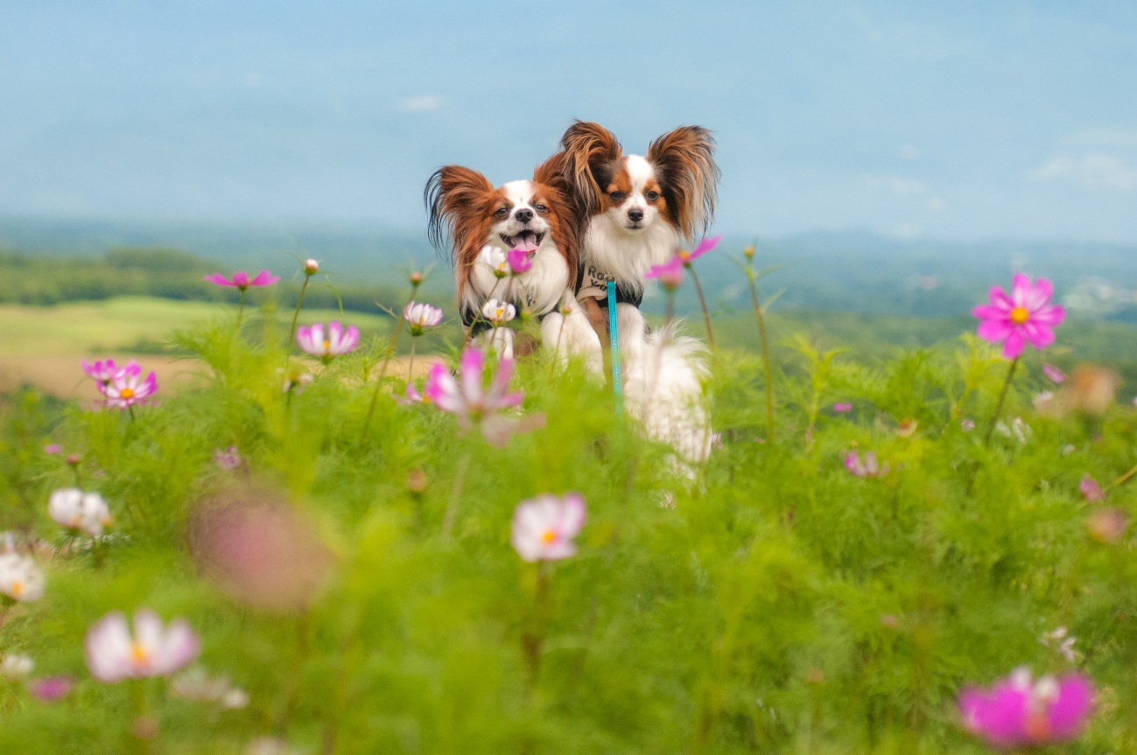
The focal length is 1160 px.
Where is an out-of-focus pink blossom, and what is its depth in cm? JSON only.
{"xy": [259, 550], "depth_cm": 59.6}
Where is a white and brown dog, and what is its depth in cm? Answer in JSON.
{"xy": [504, 232], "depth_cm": 131.1}
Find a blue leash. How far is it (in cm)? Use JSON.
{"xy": [614, 345], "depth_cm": 125.0}
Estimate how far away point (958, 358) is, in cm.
89.6
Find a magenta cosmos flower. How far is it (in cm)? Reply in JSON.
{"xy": [1028, 709], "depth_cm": 52.5}
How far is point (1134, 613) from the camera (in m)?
0.778
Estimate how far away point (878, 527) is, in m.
0.783
